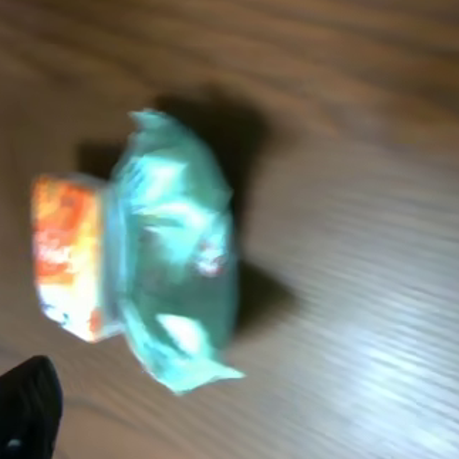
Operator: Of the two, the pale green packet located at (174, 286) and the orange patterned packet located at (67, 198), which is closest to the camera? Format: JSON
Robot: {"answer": "pale green packet"}
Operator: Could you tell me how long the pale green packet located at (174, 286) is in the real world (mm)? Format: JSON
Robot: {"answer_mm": 114}
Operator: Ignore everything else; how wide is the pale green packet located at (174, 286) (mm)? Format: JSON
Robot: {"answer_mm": 49}
